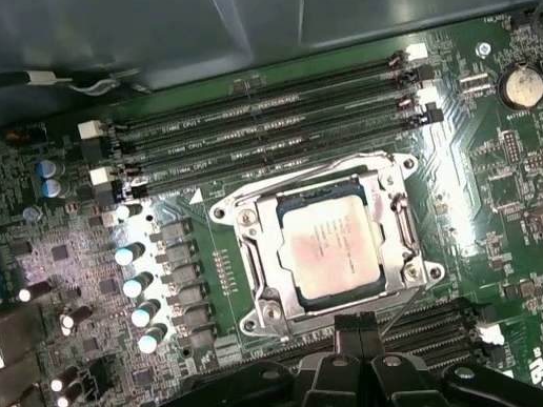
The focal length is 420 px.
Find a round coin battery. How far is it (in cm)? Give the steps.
Pixel: (521, 85)
Edges: (520, 64), (520, 109)
Size in the image = 109 - 64 = 45 px
True size ≈ 2.3 cm
Distance = focal length * true size / size in the image = 420 * 2.3 / 45 = 21.5 cm
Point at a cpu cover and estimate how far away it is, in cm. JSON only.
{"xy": [411, 240], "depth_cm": 20.1}
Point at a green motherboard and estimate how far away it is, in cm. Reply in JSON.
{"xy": [494, 185], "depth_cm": 21.1}
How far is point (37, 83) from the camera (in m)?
0.149
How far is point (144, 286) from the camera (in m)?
0.191
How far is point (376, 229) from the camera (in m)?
0.199
